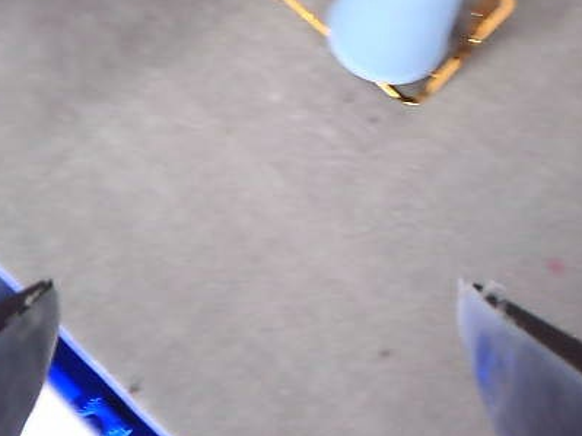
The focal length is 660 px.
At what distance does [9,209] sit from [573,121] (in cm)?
40.7

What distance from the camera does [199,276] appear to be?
17.43 inches

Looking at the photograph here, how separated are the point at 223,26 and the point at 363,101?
0.121 metres

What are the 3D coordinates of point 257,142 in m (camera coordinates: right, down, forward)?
(-0.024, -0.055, 0.470)

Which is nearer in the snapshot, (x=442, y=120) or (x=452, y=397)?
(x=452, y=397)

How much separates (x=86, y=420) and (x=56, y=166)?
0.170 metres

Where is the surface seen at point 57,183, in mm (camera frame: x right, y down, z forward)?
(-162, -24, 453)

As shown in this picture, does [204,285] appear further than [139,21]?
No

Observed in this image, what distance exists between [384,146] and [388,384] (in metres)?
0.163

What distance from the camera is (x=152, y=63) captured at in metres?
0.481

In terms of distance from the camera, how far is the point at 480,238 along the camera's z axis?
46.1 centimetres

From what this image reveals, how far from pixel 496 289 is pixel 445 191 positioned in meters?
0.074

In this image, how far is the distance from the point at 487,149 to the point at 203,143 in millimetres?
205

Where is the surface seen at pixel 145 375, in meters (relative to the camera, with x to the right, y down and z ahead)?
(-0.093, 0.100, 0.424)

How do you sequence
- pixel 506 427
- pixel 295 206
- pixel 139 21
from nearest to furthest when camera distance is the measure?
pixel 506 427 < pixel 295 206 < pixel 139 21

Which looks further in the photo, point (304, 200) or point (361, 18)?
point (304, 200)

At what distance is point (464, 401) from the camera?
43.3cm

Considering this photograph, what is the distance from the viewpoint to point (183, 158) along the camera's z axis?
0.463 metres

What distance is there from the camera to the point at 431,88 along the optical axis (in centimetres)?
48.7

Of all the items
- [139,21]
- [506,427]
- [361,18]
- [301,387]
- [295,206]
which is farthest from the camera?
[139,21]

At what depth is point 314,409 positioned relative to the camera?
426 millimetres

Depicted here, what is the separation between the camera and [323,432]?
42.2cm

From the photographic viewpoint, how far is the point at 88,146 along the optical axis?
1.512 feet
